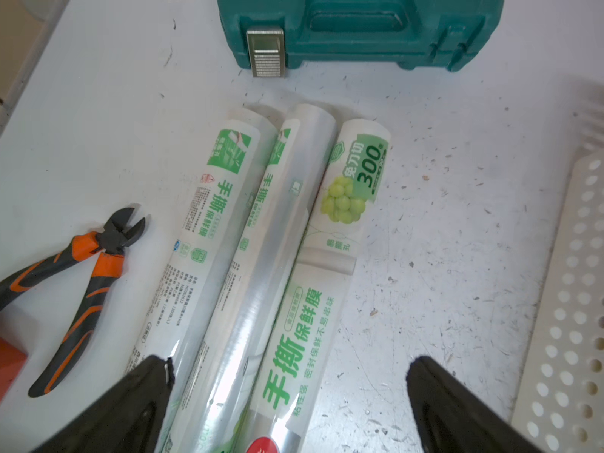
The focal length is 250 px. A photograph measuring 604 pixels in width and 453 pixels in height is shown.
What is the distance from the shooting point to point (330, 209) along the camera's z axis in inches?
7.68

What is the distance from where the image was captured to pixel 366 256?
24.0cm

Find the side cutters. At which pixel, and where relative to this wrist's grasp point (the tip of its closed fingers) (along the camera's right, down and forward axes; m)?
(111, 240), offset (-0.163, -0.038, 0.119)

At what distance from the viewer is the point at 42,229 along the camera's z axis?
22.5 centimetres

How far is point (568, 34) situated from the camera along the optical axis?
28.7 cm

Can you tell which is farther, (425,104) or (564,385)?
(425,104)

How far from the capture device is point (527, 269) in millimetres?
247

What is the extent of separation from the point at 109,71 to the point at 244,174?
19.9 cm

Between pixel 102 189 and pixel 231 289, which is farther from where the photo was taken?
pixel 102 189

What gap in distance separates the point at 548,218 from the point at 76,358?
1.444 feet

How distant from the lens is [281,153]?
0.199 meters

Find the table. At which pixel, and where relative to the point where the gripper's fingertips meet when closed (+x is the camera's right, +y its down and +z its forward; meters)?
[457,234], offset (0.152, -0.043, 0.152)

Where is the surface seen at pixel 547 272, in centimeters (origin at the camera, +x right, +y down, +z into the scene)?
(22.7, 4.0, 24.6)

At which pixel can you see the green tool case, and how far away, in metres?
(359, 34), 0.228 metres

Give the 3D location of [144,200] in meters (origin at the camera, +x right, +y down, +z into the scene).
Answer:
(-0.151, -0.024, 0.235)

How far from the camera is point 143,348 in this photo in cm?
17.5

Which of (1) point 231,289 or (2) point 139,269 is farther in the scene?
(2) point 139,269

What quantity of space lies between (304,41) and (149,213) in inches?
8.04

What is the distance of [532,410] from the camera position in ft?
0.687

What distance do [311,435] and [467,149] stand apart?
0.948ft

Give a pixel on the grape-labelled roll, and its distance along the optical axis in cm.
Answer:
(323, 274), 18.9 cm
